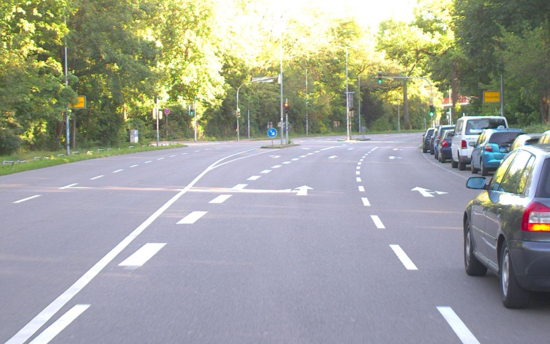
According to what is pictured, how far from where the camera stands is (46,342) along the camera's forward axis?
941 cm

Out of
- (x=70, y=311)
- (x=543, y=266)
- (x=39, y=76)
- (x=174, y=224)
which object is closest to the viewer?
(x=543, y=266)

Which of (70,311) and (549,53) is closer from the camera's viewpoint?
(70,311)

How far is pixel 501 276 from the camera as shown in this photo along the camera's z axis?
12963 millimetres

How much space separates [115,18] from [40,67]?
1147 cm

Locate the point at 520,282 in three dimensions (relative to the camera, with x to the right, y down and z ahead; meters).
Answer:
(2.02, 0.90, 11.08)

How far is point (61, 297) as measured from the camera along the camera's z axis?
11.7 m

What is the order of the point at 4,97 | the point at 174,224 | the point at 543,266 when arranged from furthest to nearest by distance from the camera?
the point at 4,97 > the point at 174,224 > the point at 543,266

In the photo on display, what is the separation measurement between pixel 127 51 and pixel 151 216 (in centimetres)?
5812

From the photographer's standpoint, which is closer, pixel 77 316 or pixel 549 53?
pixel 77 316

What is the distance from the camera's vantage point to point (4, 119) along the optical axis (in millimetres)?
59129

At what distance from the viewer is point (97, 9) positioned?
79303 mm

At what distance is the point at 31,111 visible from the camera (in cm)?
6824

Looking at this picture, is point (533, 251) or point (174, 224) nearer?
point (533, 251)

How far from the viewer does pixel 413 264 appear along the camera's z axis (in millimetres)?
14871

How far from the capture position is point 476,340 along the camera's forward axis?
31.9 feet

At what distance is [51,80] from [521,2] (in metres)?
24.8

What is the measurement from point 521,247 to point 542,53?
50.4 meters

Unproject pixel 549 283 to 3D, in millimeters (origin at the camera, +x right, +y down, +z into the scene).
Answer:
(2081, 838, 10245)

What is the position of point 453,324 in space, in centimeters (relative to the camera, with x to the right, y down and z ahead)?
(139, 118, 1053)

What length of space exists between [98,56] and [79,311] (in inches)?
2684

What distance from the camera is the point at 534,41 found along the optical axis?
62.7 meters

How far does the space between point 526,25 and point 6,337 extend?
218ft
